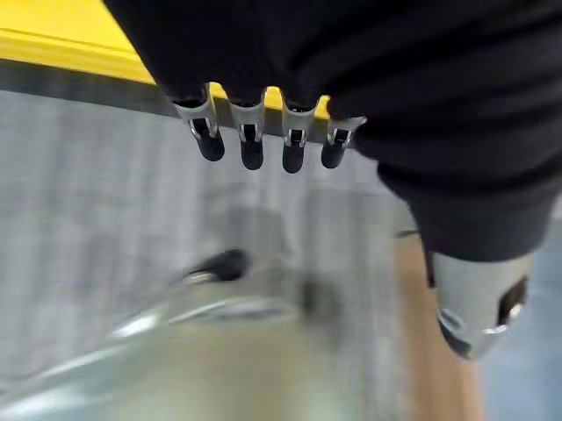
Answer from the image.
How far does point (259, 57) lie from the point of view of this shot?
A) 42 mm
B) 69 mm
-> B
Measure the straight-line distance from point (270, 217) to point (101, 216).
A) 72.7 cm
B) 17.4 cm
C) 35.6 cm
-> C
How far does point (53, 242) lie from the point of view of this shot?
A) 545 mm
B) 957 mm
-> A
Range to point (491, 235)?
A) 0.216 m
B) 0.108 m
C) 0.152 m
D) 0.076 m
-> D
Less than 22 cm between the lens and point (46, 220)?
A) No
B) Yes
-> A
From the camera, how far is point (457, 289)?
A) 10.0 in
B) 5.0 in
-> B
